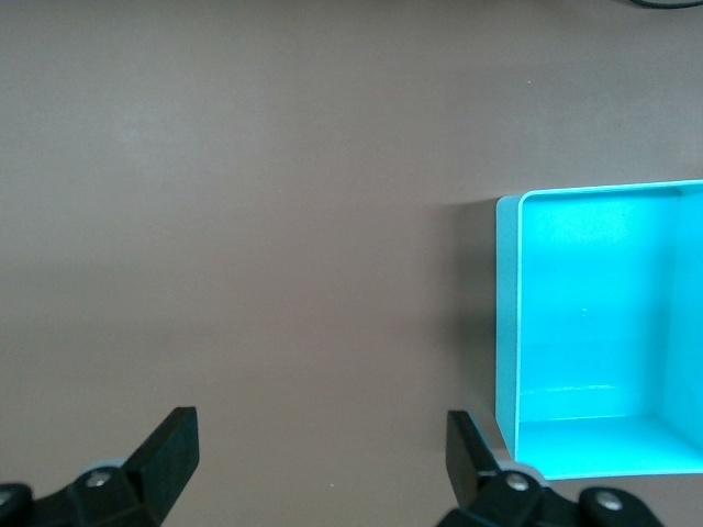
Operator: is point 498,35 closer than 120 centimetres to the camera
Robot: Yes
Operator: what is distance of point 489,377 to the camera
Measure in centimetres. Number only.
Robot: 55.3
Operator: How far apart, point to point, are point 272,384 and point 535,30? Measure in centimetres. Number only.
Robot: 52.9
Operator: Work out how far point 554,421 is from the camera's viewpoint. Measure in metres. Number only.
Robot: 0.560
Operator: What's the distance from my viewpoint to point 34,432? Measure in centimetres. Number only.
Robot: 57.3
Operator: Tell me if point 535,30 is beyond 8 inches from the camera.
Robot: Yes
